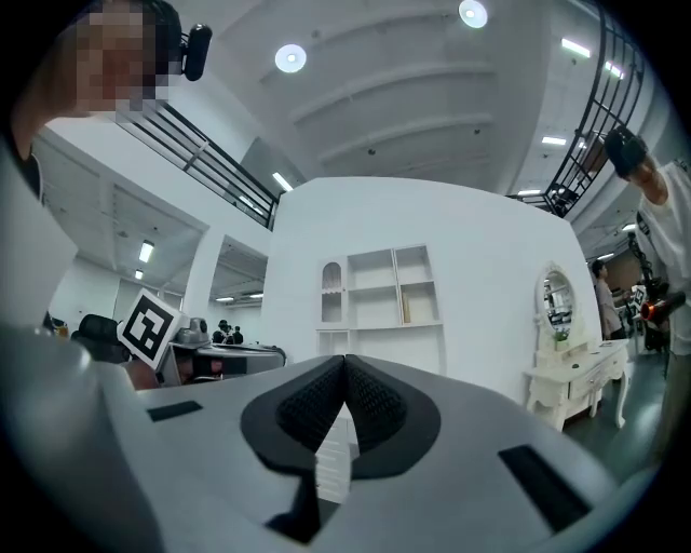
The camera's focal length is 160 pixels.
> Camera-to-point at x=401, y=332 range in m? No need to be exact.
Roughly 1.4 meters.
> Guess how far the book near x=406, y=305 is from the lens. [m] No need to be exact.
Roughly 1.2 meters.
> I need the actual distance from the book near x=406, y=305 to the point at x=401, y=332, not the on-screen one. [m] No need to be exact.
Roughly 0.3 meters.
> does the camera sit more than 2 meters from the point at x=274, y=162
Yep.
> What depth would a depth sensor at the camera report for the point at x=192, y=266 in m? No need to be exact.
Roughly 1.5 meters.
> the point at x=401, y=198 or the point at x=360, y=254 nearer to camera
The point at x=360, y=254.
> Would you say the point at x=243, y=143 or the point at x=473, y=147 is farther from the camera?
The point at x=473, y=147.
